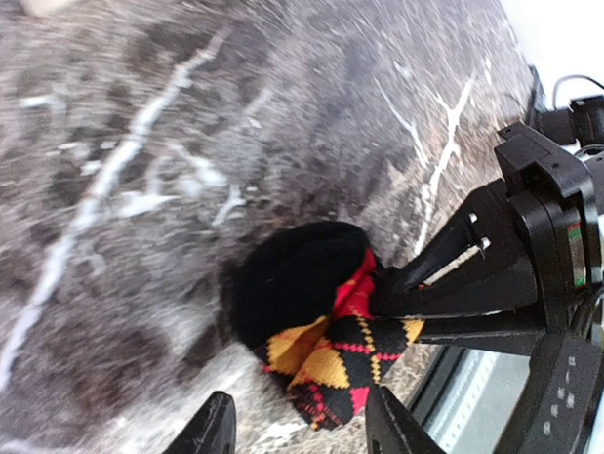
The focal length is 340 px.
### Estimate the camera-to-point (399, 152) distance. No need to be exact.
200 millimetres

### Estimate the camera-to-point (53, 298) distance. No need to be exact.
90 millimetres

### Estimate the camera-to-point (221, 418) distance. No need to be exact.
73 millimetres

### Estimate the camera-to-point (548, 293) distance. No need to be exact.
91 millimetres

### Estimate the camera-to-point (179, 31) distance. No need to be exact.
117 millimetres

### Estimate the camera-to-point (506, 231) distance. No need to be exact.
110 millimetres

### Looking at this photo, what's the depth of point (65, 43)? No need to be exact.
90 millimetres

